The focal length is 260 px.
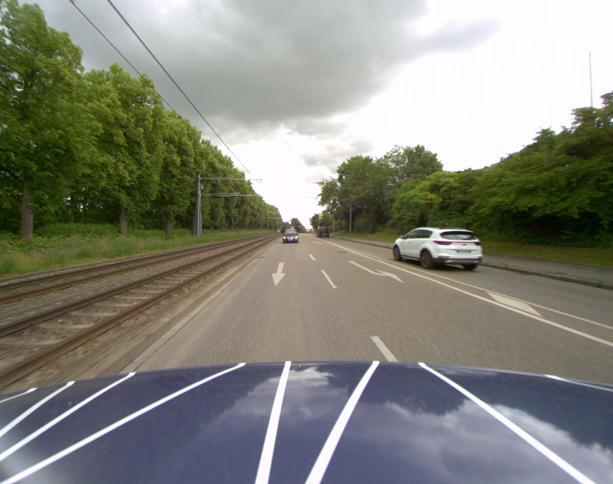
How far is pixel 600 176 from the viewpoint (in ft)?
35.3

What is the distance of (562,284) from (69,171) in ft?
69.8

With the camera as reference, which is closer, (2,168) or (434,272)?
(434,272)

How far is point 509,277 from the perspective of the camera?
9.42m

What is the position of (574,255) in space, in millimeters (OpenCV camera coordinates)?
(10848, 537, 11456)

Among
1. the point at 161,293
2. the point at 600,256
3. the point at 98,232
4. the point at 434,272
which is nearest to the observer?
the point at 161,293

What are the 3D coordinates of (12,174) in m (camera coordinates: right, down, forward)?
(-14.17, -3.25, 11.35)

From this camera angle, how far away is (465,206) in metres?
19.8

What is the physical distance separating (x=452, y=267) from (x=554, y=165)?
7783 mm

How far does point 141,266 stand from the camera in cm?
1262

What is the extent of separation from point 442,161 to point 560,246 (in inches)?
1477

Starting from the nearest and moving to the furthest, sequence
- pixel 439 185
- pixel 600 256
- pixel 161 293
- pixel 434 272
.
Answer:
pixel 161 293
pixel 434 272
pixel 600 256
pixel 439 185

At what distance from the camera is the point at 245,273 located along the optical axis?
10.1 meters

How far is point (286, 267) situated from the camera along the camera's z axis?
37.0ft

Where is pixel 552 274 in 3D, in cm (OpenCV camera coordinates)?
(805, 106, 923)

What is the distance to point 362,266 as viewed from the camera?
11234 millimetres

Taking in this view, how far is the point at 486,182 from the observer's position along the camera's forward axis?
15.5m

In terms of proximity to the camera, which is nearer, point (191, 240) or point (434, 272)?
point (434, 272)

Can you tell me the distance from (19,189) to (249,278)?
12.8 m

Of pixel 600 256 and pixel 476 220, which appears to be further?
pixel 476 220

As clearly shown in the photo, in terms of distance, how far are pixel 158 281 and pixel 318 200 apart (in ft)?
165

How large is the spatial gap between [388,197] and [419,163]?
316 inches

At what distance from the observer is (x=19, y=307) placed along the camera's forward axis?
5.89 metres
